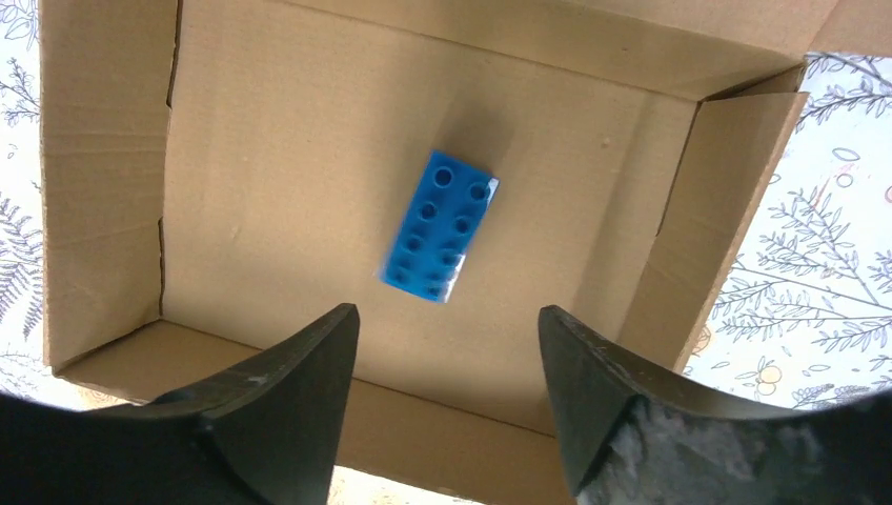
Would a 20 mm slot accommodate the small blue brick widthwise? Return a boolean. false
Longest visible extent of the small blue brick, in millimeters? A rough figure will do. 64 mm
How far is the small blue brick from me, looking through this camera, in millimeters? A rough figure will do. 199 mm
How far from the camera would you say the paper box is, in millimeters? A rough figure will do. 223 mm
